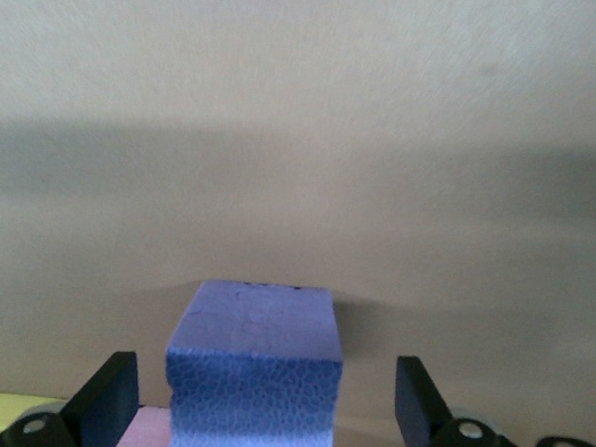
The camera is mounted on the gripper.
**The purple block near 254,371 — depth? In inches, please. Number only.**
5.7

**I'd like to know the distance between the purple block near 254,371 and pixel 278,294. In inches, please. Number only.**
2.0

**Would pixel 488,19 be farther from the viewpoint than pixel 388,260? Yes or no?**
no

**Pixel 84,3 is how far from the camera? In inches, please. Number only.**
6.7

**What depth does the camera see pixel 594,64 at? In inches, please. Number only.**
6.9

